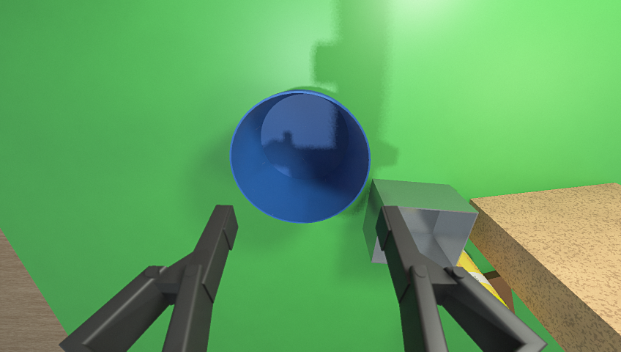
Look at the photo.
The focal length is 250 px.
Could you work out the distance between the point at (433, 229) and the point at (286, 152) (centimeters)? 25.4
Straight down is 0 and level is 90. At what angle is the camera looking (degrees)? 25
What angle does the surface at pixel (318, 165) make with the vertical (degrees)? 90
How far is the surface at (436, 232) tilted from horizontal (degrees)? 89
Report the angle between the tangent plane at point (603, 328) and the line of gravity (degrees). 0
